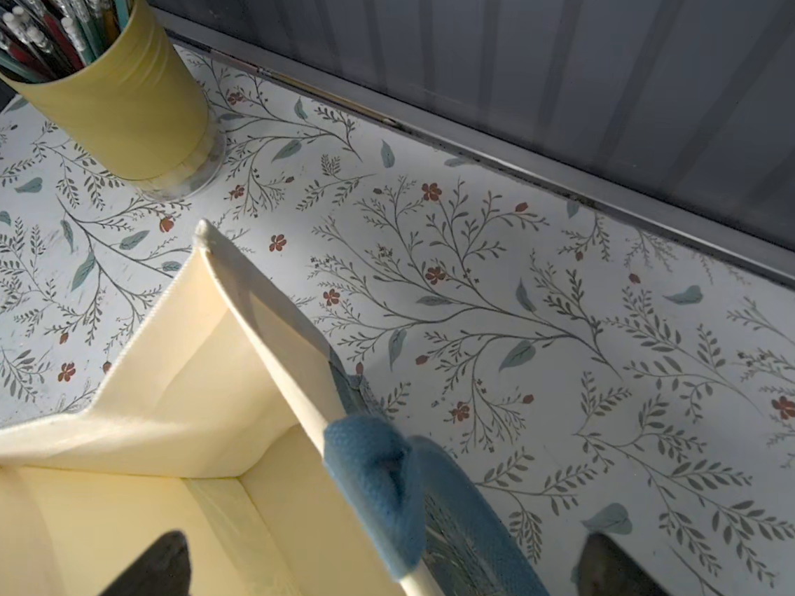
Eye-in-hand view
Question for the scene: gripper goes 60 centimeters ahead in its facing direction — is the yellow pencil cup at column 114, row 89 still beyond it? no
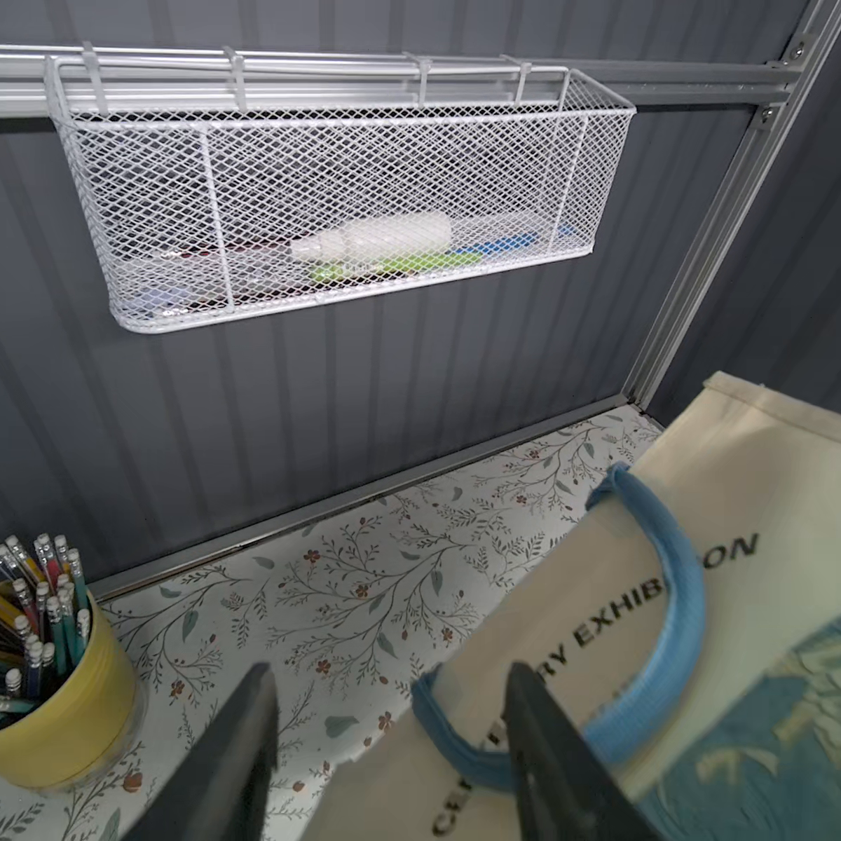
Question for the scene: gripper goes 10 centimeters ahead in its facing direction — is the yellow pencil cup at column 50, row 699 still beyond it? yes
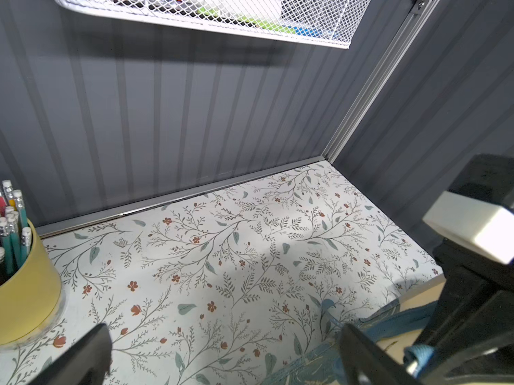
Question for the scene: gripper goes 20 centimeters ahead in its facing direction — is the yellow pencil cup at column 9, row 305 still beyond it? no
